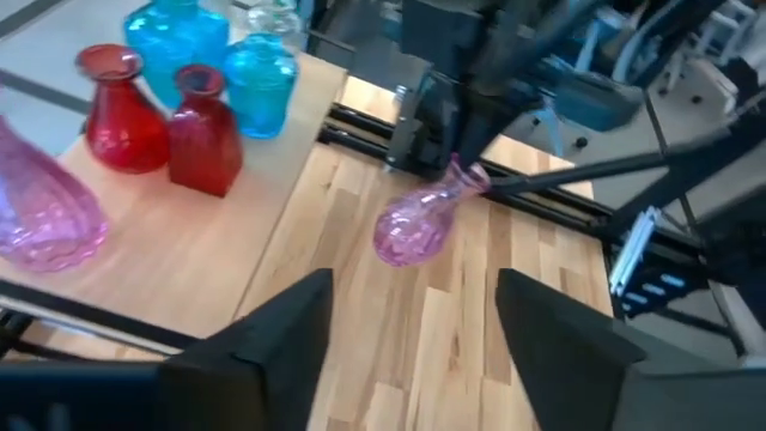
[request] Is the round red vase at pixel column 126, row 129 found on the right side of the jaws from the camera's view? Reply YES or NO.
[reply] NO
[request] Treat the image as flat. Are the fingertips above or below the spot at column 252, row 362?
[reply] above
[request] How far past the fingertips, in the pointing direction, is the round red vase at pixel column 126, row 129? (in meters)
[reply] 0.226 meters
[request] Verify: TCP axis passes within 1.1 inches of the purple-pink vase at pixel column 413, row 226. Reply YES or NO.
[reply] NO
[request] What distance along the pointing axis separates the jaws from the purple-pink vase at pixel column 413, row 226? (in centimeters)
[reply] 19.2 centimeters
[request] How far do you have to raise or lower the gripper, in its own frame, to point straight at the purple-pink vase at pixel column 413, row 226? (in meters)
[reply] down: 0.056 meters
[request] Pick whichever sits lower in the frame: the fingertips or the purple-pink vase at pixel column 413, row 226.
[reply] the fingertips
